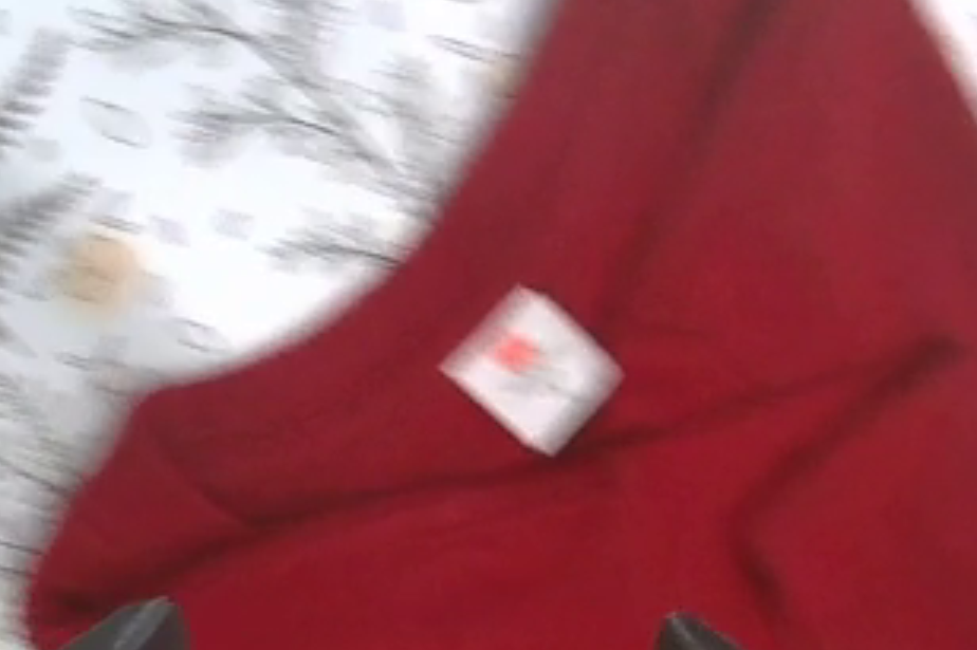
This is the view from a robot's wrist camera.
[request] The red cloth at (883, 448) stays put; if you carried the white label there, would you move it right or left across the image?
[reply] right
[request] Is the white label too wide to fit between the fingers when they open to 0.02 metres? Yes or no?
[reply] yes
